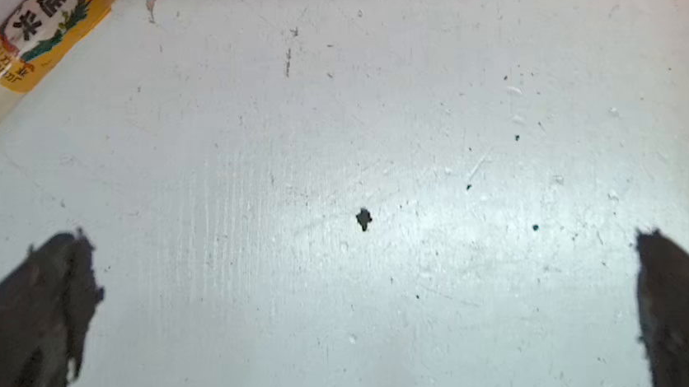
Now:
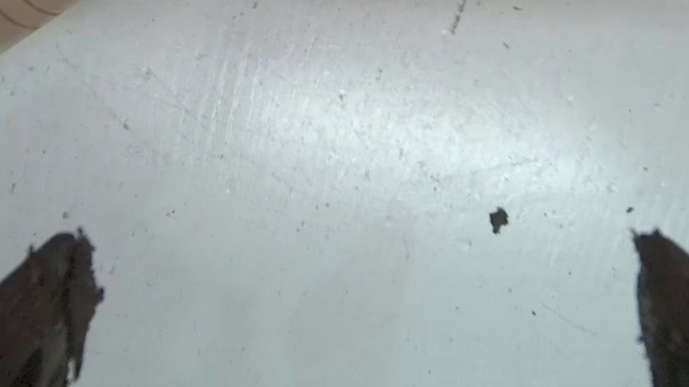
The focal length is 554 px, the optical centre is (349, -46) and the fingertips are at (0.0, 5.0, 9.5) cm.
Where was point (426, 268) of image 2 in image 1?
[316, 274]
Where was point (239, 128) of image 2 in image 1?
[146, 187]
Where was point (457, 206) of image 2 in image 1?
[328, 214]
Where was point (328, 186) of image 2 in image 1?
[222, 220]
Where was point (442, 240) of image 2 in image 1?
[323, 246]
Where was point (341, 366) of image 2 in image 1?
[269, 379]
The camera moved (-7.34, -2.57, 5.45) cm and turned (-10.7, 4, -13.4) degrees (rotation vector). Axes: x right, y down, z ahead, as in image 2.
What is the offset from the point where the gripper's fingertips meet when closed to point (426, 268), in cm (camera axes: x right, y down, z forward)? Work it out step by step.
Match in image 1: (316, 274)
Lens distortion: small
Corrected for the turn = (316, 274) rotated by (10.7, -4, 13.4) degrees = (225, 132)
Parallax in x = 225 - 426 = -201 px
Pixels from centre = 225 - 349 = -124 px
Depth = (focal length * move right - pixels from centre * move ahead) / parallax = (554 * (-7.34) - (-124) * 5.45) / (-201) = (-4066.36 - (-675.8)) / (-201) = -3390.56 / (-201) = 16.9 cm
Right of the camera: about 2.4 cm
Down from the camera: about 9.0 cm
Offset = (right, down, depth) - fingertips = (2.4, 9.0, 16.9) - (0.0, 5.0, 9.5) = (2.4, 4.0, 7.4) cm
If I closed now, would that point be between the fingertips? no
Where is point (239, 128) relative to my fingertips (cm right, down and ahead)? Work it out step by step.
Match in image 1: (146, 187)
Lens distortion: small
Corrected for the turn = (146, 187) rotated by (10.7, -4, 13.4) degrees = (77, 23)
Parallax in x = 77 - 239 = -162 px
Pixels from centre = 77 - 349 = -272 px
Depth = (focal length * move right - pixels from centre * move ahead) / parallax = (554 * (-7.34) - (-272) * 5.45) / (-162) = (-4066.36 - (-1482.4)) / (-162) = -2583.96 / (-162) = 16.0 cm
Right of the camera: about -3.2 cm
Down from the camera: about 4.7 cm
Offset = (right, down, depth) - fingertips = (-3.2, 4.7, 16.0) - (0.0, 5.0, 9.5) = (-3.2, -0.3, 6.5) cm
If I closed now, would that point be between the fingertips? no
